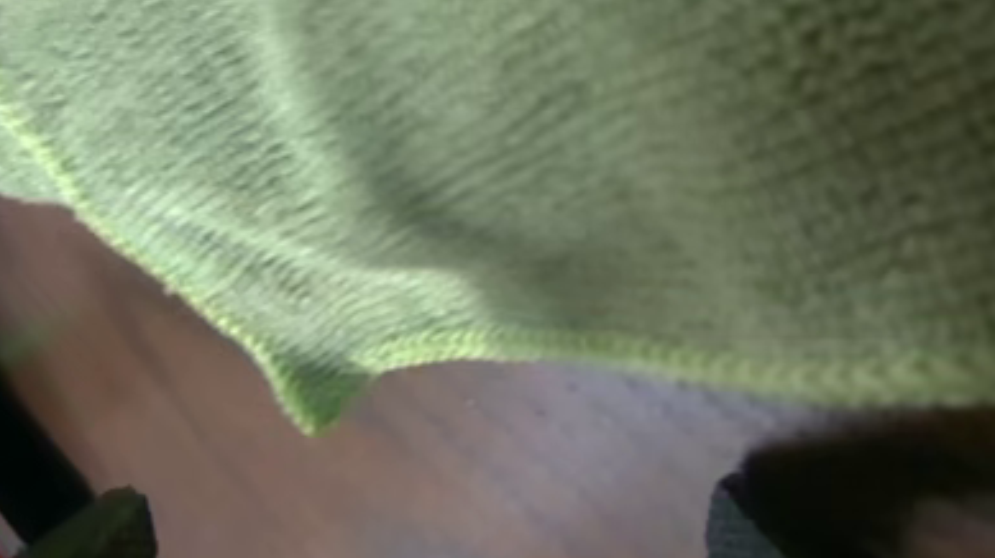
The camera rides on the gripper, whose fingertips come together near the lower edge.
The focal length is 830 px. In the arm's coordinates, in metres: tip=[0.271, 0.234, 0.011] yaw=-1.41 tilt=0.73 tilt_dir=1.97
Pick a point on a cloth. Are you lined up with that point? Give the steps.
Cloth: pixel (697, 80)
Going straight down, the gripper lands at: (547, 413)
Gap right in the picture: about 0.019 m
Gap up in the picture: about 0.060 m
Picture right, in the arm's axes = (cos(yaw), sin(yaw)) = (cos(-1.41), sin(-1.41)) = (0.160, -0.987)
Picture up, in the arm's axes = (-sin(yaw), cos(yaw)) = (0.987, 0.160)
Move = gap right * picture right + gap up * picture up = 0.019 * (0.160, -0.987) + 0.060 * (0.987, 0.160) = (0.062, -0.009) m
Goal = tip + move = (0.271, 0.234) + (0.062, -0.009) = (0.333, 0.225) m
Distance to move = sqrt(0.062^2 + (-0.009)^2) = 0.063 m
Lined up (within 0.02 m)? 0.063 >= 0.02, so no
